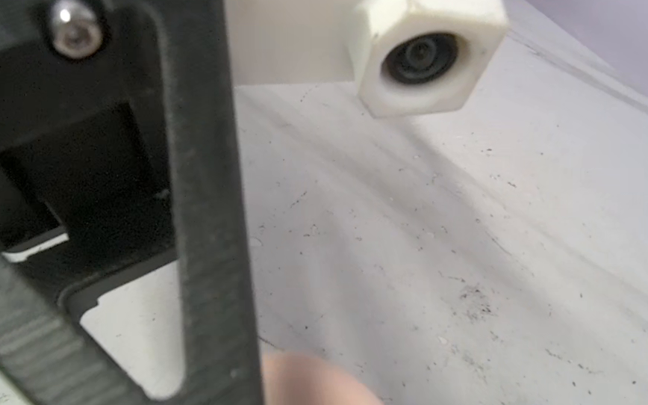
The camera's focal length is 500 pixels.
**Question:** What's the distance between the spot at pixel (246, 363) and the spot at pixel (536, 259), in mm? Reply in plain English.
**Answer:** About 282 millimeters apart.

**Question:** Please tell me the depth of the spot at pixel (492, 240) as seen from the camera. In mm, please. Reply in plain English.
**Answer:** It's 311 millimeters away.

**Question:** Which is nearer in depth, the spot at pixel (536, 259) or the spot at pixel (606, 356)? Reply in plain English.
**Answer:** The spot at pixel (606, 356) is in front.

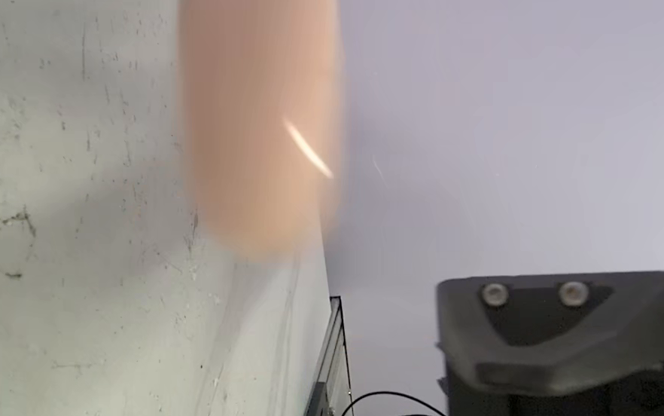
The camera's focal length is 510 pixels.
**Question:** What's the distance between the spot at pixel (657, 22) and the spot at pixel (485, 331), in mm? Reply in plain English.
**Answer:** About 665 millimeters apart.

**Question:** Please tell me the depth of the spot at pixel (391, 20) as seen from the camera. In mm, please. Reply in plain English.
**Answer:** It's 720 millimeters away.

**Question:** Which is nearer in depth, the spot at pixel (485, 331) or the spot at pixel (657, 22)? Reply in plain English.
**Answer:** The spot at pixel (485, 331) is in front.

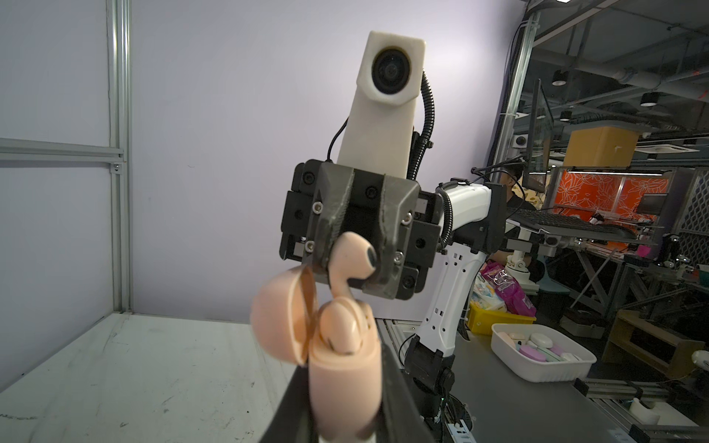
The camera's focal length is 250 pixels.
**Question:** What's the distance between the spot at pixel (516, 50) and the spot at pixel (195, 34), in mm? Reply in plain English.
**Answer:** About 851 millimeters apart.

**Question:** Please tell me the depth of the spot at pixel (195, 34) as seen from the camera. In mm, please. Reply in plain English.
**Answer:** It's 611 millimeters away.

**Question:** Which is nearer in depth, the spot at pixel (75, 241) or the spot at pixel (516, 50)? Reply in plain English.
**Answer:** The spot at pixel (75, 241) is in front.

